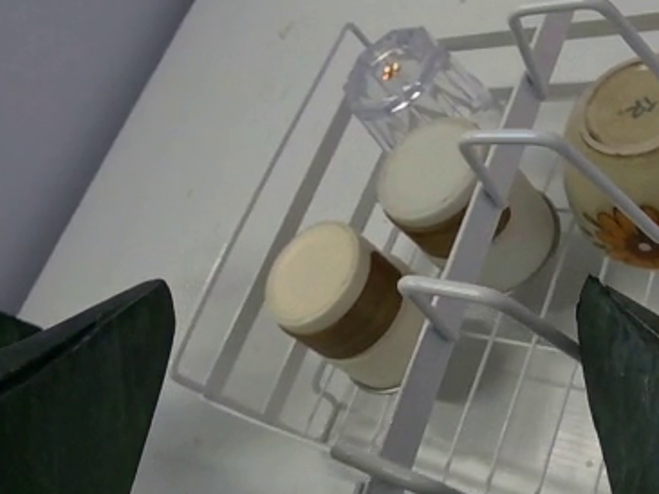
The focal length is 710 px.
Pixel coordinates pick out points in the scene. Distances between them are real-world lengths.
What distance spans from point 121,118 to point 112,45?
0.317 feet

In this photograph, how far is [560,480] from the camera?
377 mm

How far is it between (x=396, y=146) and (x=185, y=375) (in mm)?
309

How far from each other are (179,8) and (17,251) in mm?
413

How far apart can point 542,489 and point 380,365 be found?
0.112 metres

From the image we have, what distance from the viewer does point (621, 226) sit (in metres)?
0.328

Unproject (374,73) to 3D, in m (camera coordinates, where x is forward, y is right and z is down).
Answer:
(0.416, 0.027, -0.103)

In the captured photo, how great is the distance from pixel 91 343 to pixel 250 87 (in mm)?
697

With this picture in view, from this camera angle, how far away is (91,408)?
0.117 meters

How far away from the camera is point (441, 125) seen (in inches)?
14.64

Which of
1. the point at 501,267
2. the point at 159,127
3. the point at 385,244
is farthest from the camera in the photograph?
the point at 159,127

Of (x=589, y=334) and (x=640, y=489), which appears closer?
(x=640, y=489)

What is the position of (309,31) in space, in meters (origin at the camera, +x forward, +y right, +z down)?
(0.766, -0.021, -0.234)

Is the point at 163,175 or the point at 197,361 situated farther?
the point at 163,175

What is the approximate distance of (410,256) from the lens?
519 mm

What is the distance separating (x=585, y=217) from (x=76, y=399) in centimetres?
29.1

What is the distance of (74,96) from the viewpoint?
0.934 metres

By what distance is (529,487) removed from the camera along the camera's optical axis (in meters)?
0.386

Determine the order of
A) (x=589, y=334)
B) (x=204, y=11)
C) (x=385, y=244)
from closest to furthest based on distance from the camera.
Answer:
1. (x=589, y=334)
2. (x=385, y=244)
3. (x=204, y=11)

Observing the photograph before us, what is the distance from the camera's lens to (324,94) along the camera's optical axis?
2.260ft

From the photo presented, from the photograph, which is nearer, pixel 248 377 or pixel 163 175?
pixel 248 377

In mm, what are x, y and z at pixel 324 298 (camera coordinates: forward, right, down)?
(362, -2, 26)

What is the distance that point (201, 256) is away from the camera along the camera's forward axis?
68.5 cm
